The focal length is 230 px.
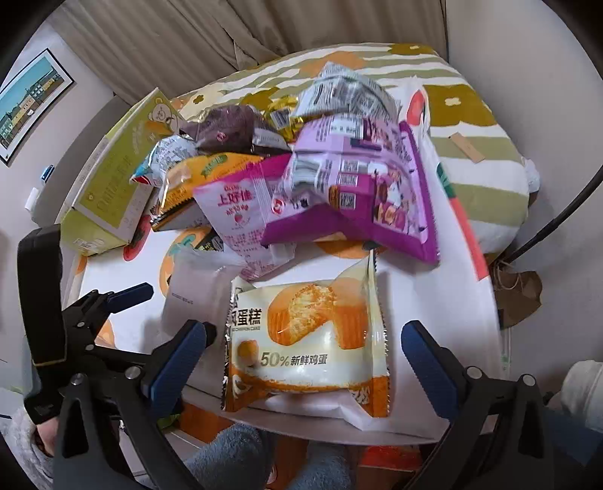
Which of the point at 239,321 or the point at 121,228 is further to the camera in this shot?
the point at 121,228

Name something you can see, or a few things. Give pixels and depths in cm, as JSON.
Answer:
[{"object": "cream-and-orange cake pack", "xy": [309, 339], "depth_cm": 12.1}]

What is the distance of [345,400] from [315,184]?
0.139 m

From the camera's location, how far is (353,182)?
13.2 centimetres

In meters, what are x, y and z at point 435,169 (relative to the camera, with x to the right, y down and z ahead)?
(0.093, -0.061, 0.135)

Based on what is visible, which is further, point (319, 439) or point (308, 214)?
point (308, 214)

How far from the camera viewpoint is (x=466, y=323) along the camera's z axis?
0.334ft

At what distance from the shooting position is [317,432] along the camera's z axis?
0.372ft

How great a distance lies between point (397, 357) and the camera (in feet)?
0.442

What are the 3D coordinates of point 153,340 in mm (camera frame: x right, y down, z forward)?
(-164, 93, 205)

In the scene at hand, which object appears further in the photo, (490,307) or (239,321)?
(239,321)

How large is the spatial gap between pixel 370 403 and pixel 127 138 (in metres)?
0.449

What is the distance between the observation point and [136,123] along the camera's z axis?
26.9cm

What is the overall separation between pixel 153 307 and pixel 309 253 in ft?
0.648

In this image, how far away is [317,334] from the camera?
0.121m

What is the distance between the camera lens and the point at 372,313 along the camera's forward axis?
0.428 ft

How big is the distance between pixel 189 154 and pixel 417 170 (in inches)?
10.00

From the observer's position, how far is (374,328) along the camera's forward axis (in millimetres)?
127
